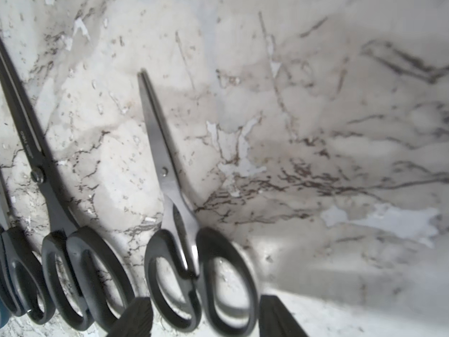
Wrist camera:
Question: Q: lateral offset of the smaller dark-handled scissors near x=16, y=267 from the end effector's fingertips. [mm]
Answer: left 132 mm

Question: how far till the fingertips are even with the smaller dark-handled scissors near x=16, y=267
[mm]
Answer: 64 mm

